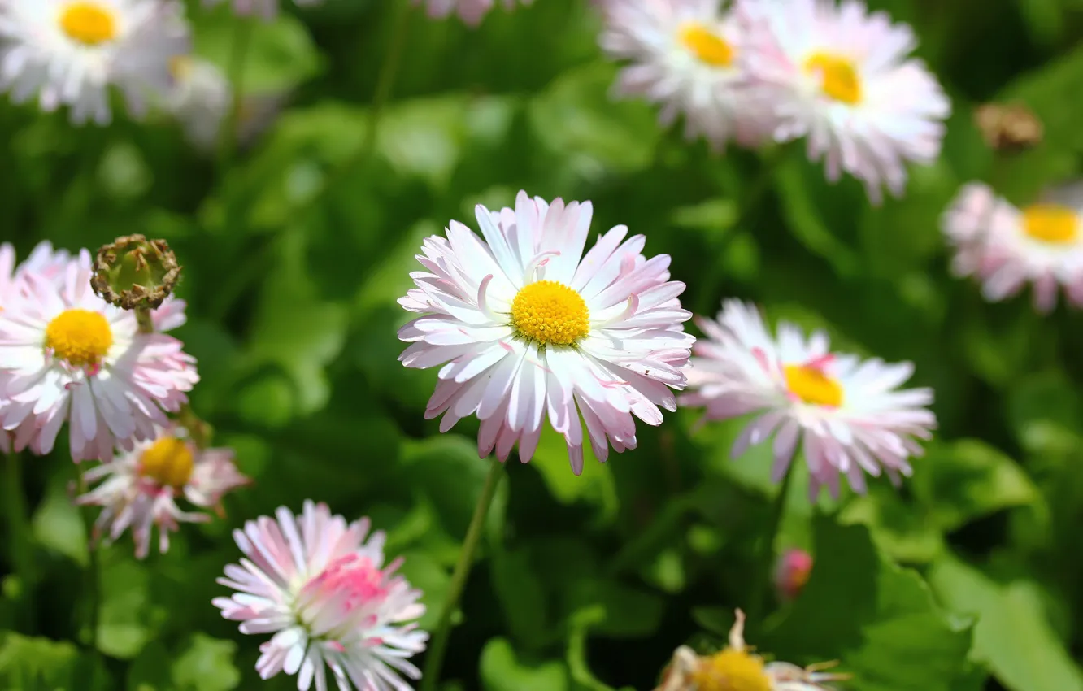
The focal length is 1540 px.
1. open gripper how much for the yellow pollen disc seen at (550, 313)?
1.0 cm
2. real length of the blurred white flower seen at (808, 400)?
3.8 cm
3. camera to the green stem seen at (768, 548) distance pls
23.8 cm
